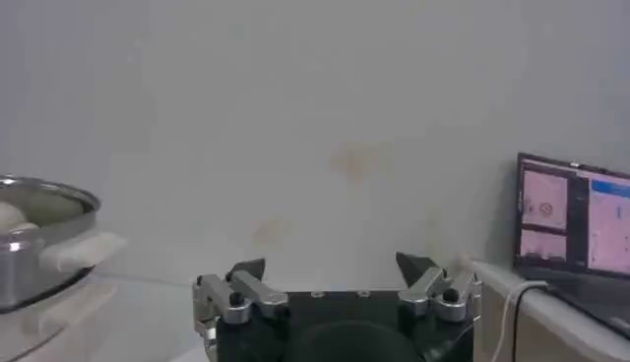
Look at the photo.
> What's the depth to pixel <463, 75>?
It's about 27.7 inches away.
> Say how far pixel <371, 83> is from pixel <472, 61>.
Best guess: 9.2 inches.
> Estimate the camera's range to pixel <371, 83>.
Maybe 27.1 inches.
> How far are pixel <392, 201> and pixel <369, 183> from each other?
Estimated: 2.6 inches.
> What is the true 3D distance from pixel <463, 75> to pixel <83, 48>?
Approximately 31.1 inches.
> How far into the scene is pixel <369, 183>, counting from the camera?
Estimated at 27.9 inches.
